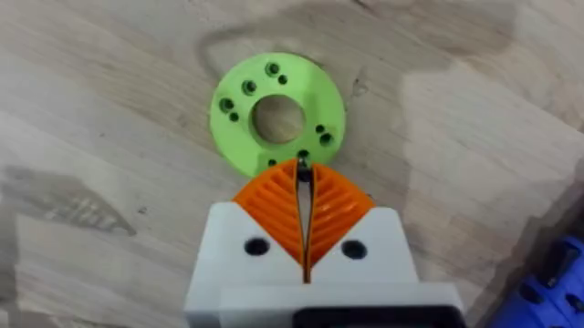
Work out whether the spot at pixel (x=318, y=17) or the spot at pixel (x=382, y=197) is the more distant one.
The spot at pixel (x=382, y=197) is further.
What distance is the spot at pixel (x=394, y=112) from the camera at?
Estimated at 24 centimetres.
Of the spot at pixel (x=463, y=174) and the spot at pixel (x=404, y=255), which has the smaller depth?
Looks like the spot at pixel (x=404, y=255).
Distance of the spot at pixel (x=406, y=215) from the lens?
26 centimetres from the camera.
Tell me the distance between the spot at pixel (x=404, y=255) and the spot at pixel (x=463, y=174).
My estimate is 15 centimetres.
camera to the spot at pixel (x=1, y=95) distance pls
The camera is 24 centimetres from the spot at pixel (x=1, y=95).
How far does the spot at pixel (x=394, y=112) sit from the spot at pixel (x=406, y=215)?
Roughly 8 centimetres in a straight line.
